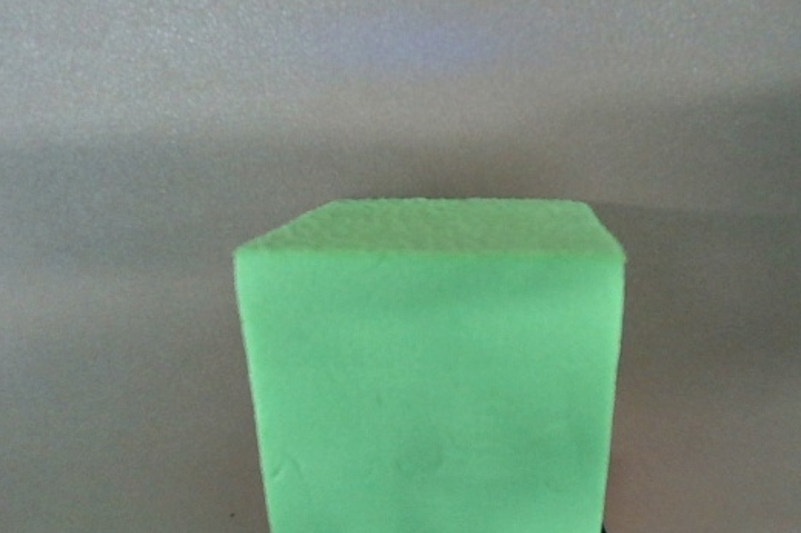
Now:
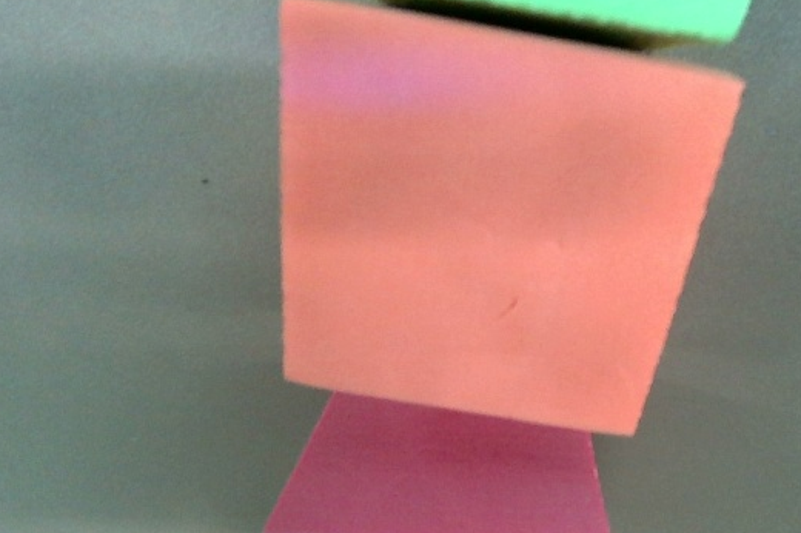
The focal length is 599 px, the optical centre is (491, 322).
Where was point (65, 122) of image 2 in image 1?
[118, 491]
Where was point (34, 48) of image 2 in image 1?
[92, 448]
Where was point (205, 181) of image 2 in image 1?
[231, 517]
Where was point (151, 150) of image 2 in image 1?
[186, 502]
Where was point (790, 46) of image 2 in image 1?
[673, 382]
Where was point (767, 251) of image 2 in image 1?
[690, 516]
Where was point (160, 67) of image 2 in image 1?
[188, 448]
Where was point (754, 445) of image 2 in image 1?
out of view
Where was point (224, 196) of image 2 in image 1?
[247, 526]
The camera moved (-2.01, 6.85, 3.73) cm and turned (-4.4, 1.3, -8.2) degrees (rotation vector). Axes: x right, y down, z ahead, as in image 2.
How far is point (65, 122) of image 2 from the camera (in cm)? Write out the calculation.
In image 1: (118, 491)
Lens distortion: small
Corrected for the turn = (118, 491) rotated by (4.4, -1.3, 8.2) degrees = (88, 389)
Shift in y = 389 - 122 = 267 px
Pixels from centre = 389 - 322 = 67 px
Depth = (focal length * move down - pixels from centre * move ahead) / shift = (599 * 6.85 - 67 * 3.73) / 267 = (4103.15 - 249.91) / 267 = 3853.24 / 267 = 14.4 cm
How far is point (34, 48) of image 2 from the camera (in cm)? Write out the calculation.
In image 1: (92, 448)
Lens distortion: small
Corrected for the turn = (92, 448) rotated by (4.4, -1.3, 8.2) degrees = (65, 343)
Shift in y = 343 - 48 = 295 px
Pixels from centre = 343 - 322 = 21 px
Depth = (focal length * move down - pixels from centre * move ahead) / shift = (599 * 6.85 - 21 * 3.73) / 295 = (4103.15 - 78.33) / 295 = 4024.82 / 295 = 13.6 cm
